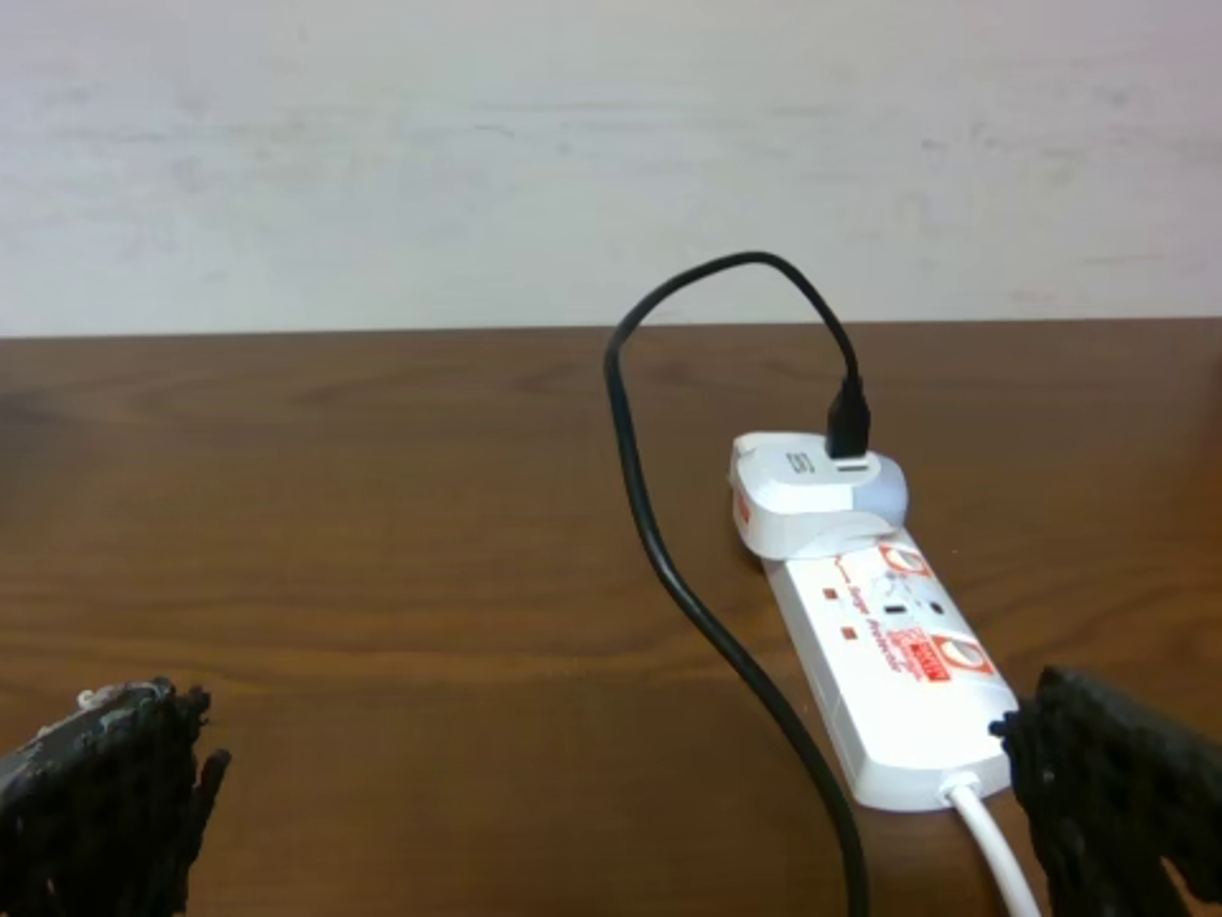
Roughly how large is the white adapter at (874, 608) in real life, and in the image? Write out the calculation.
Actual size ≈ 15.3 cm
Edges: (798, 434), (954, 791)
Size in pixels = √((954 - 798)² + (791 - 434)²) = 390 px
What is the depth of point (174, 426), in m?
0.497
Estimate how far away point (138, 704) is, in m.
0.083
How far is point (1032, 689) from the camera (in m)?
0.321
